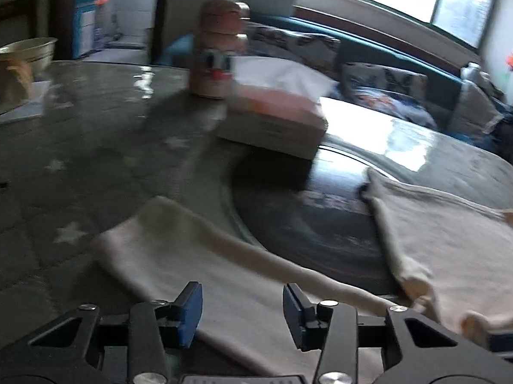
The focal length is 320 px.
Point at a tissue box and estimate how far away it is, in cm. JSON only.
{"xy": [270, 119], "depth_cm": 33.8}
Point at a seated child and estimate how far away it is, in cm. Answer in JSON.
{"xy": [509, 136], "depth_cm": 126.6}
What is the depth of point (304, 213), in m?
0.293
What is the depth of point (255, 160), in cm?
34.8
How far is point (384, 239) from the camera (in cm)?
28.1
